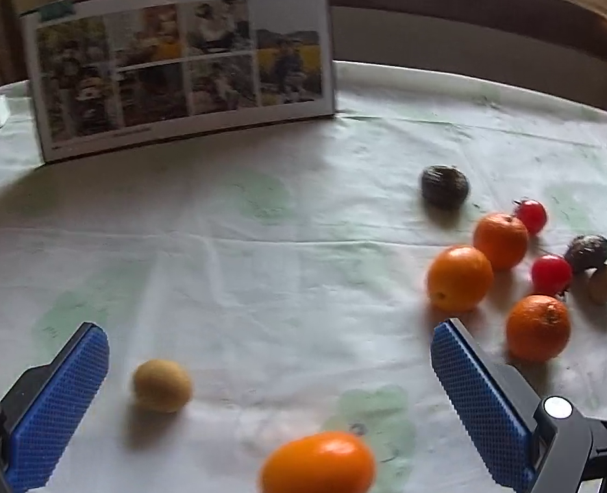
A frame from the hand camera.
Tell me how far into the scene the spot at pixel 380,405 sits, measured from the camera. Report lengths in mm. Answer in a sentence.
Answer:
Measured from the camera, the spot at pixel 380,405 is 179 mm away.
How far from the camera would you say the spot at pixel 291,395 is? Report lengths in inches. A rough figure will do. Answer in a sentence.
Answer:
The z-distance from the camera to the spot at pixel 291,395 is 7 in.
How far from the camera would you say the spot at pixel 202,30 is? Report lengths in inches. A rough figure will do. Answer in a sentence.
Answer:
The spot at pixel 202,30 appears at a camera distance of 12 in.
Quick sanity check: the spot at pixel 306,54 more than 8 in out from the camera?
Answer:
yes
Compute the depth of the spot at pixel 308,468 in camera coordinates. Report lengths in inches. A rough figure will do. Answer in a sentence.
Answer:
The depth of the spot at pixel 308,468 is 5 in.
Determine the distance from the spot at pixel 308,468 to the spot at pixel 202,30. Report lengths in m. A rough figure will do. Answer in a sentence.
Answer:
The vector from the spot at pixel 308,468 to the spot at pixel 202,30 has a length of 0.34 m.
